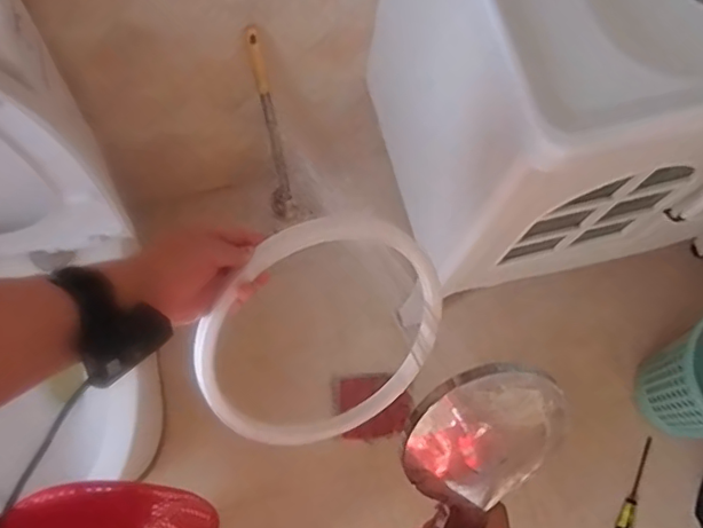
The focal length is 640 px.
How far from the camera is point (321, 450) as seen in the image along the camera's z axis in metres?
1.36

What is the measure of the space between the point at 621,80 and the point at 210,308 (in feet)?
2.54

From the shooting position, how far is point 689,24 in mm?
1003

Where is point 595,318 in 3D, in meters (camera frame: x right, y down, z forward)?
(0.551, 0.134, 1.475)

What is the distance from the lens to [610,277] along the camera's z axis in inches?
57.97

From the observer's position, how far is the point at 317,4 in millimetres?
1071

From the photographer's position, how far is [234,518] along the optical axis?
4.343ft

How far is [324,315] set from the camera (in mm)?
1403

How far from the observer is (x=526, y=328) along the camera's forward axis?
1503 millimetres

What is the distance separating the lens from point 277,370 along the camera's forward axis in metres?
1.40

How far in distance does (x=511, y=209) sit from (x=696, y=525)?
0.97m

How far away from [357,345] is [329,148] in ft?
1.42

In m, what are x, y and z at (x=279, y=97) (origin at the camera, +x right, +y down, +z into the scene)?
(-0.137, -0.302, 1.230)

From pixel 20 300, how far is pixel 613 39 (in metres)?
0.93

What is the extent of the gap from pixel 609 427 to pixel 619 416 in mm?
36

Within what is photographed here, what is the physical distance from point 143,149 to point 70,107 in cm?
35.3

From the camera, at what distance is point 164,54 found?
106.7cm

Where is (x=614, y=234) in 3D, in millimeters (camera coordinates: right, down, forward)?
(458, -44, 1161)
